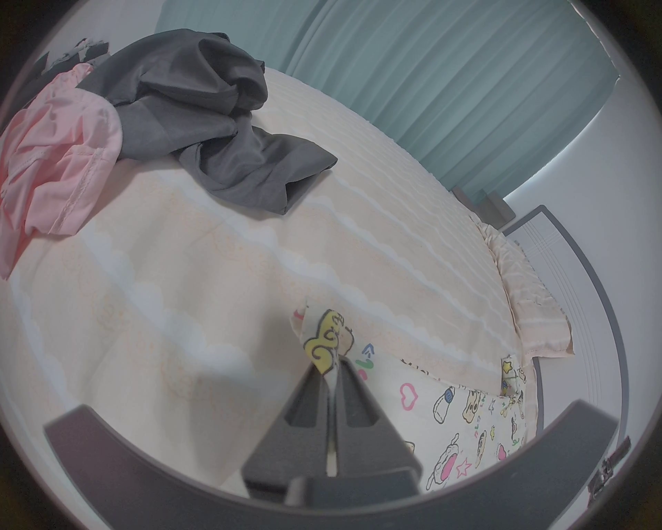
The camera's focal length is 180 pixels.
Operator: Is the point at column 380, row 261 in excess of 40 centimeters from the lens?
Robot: Nope.
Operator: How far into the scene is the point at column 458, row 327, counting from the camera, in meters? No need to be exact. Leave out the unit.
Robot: 0.20
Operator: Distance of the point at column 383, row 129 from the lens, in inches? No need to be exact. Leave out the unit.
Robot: 37
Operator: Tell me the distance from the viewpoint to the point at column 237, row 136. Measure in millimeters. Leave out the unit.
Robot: 138
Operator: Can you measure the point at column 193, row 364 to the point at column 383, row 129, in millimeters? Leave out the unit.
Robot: 1320
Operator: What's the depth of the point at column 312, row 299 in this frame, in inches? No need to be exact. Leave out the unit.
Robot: 5
